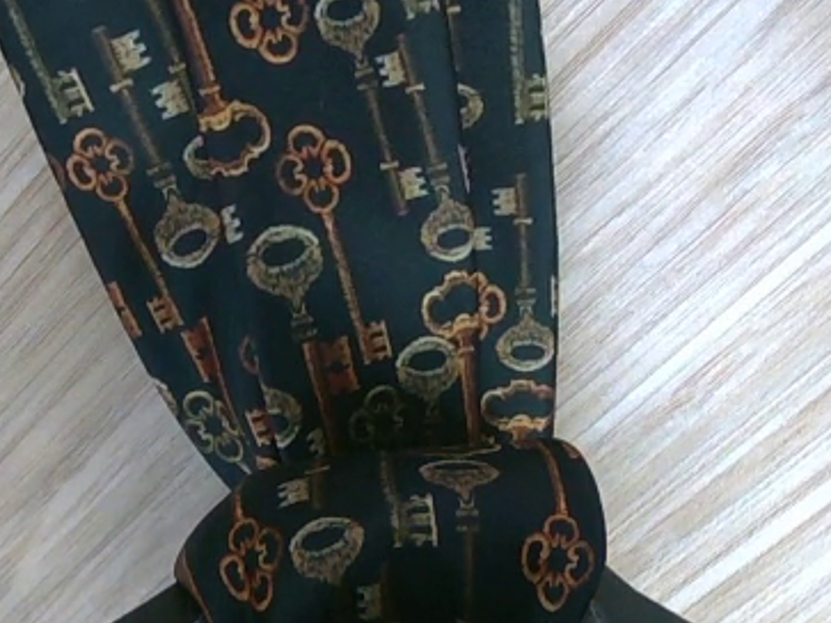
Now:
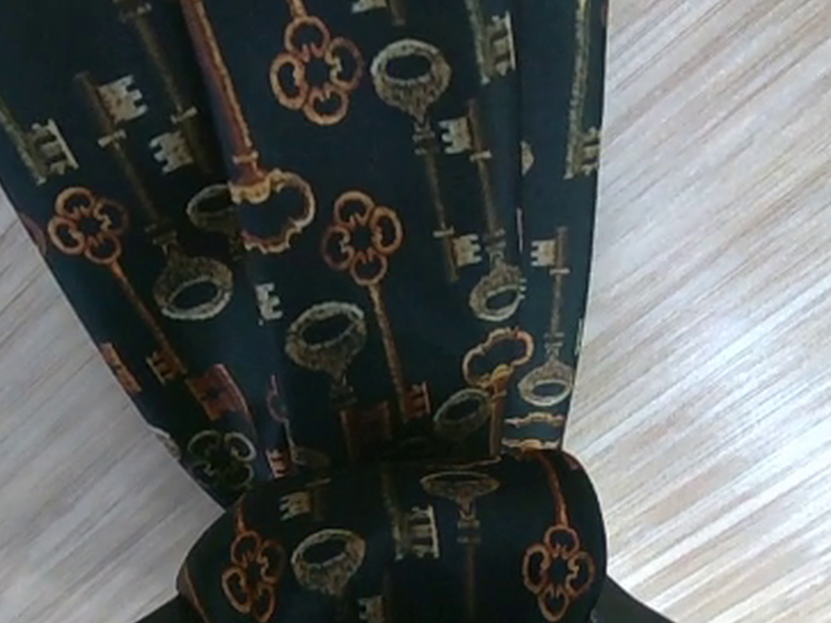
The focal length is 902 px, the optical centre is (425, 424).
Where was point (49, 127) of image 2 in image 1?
[71, 73]
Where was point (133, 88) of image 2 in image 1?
[139, 41]
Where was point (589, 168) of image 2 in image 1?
[538, 114]
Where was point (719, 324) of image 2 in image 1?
[708, 286]
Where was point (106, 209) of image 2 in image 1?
[115, 150]
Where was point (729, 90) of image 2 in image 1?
[670, 34]
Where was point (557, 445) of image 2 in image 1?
[548, 424]
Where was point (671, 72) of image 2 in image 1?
[611, 18]
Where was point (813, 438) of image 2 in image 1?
out of view
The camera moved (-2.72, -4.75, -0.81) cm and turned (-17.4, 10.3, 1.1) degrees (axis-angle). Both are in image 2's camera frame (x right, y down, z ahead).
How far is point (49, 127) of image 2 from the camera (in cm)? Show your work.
Same point in image 1: (71, 73)
Lens distortion: small
Without the rotation = (71, 73) rotated by (17.4, -10.3, -1.1) degrees = (-247, -352)
Parallax in y = -352 − 127 = -479 px
Pixels from centre = -352 − 424 = -776 px
Depth = (focal length × move down − pixels from centre × move ahead) / parallax = (902 × (-4.75) − (-776) × (-0.81)) / (-479) = (-4284.5 − 628.56) / (-479) = -4913.06 / (-479) = 10.3 cm
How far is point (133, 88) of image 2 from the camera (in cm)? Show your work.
Same point in image 1: (139, 41)
Lens distortion: small
Without the rotation = (139, 41) rotated by (17.4, -10.3, -1.1) degrees = (-156, -394)
Parallax in y = -394 − 88 = -482 px
Pixels from centre = -394 − 424 = -818 px
Depth = (focal length × move down − pixels from centre × move ahead) / parallax = (902 × (-4.75) − (-818) × (-0.81)) / (-482) = (-4284.5 − 662.58) / (-482) = -4947.08 / (-482) = 10.3 cm
